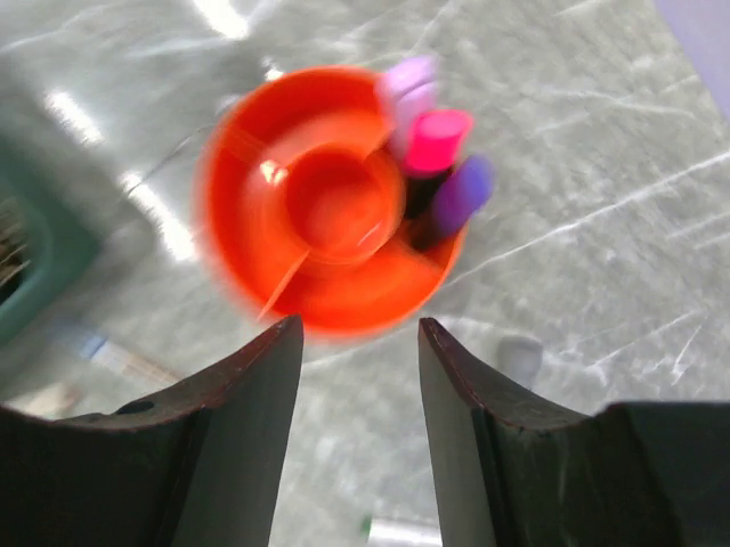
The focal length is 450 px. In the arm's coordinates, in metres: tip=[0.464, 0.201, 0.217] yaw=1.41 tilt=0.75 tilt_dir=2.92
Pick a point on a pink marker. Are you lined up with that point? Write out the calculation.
Pink marker: at (437, 136)
Spot straight below the gripper: (356, 274)
Offset right in the picture ≈ 0.040 m
Offset up in the picture ≈ 0.074 m
Picture right, in the arm's axes = (cos(yaw), sin(yaw)) = (cos(1.41), sin(1.41)) = (0.160, 0.987)
Picture up, in the arm's axes = (-sin(yaw), cos(yaw)) = (-0.987, 0.160)
Move = offset right × picture right + offset up × picture up = 0.040 × (0.160, 0.987) + 0.074 × (-0.987, 0.160) = (-0.067, 0.051) m
Target = tip + move = (0.464, 0.201) + (-0.067, 0.051) = (0.397, 0.252) m
Distance to move = √((-0.067)² + 0.051²) = 0.084 m
Lined up (within 0.02 m)? 0.084 ≥ 0.02, so no
